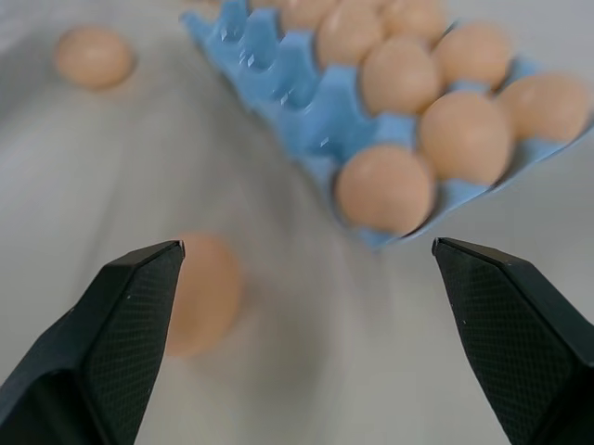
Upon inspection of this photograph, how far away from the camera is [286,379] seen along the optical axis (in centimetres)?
14.6

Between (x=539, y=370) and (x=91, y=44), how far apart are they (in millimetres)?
285

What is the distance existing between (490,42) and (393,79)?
0.056 m

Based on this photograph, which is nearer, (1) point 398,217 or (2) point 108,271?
(2) point 108,271

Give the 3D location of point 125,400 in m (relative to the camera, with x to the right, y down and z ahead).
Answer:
(-0.030, 0.033, 0.066)

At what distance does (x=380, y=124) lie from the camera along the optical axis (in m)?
0.192

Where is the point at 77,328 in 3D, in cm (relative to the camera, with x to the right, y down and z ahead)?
(-3.5, 1.8, 5.9)

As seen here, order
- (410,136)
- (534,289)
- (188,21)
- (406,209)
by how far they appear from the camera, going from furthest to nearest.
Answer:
1. (188,21)
2. (410,136)
3. (406,209)
4. (534,289)

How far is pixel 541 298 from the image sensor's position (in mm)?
65

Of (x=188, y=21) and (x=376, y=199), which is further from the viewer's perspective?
(x=188, y=21)

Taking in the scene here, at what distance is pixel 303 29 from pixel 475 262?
201mm

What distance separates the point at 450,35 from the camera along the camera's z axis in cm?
19.9

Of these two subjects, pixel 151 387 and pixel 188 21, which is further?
pixel 188 21

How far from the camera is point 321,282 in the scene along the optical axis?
0.565 ft

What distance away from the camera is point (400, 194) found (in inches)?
5.69

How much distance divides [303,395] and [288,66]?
0.591 ft

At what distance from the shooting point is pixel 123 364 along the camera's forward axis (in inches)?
2.56

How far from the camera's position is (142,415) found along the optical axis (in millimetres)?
73

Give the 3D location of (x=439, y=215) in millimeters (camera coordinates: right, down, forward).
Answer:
(66, -3, 162)

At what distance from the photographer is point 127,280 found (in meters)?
0.069

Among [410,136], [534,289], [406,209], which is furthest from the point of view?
[410,136]

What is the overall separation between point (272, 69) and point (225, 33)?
64 millimetres
